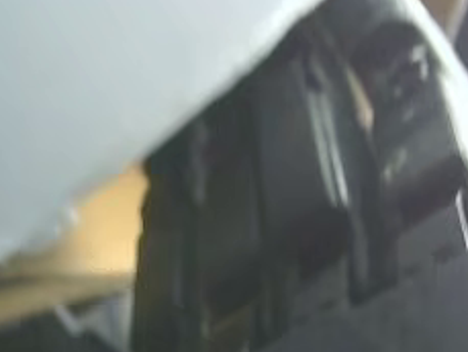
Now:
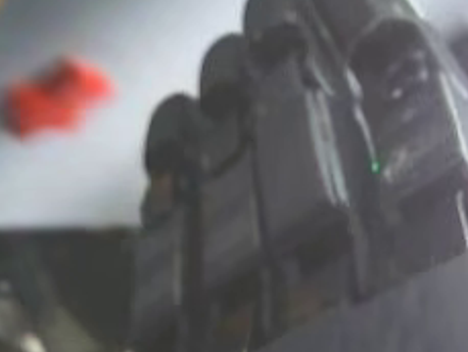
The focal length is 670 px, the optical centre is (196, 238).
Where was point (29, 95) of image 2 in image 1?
out of view
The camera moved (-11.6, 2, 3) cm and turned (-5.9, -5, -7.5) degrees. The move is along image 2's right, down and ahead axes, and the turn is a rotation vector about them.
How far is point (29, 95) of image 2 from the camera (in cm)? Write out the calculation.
In image 1: out of view, so can't triangulate
Estimated depth ≈ 36.0 cm
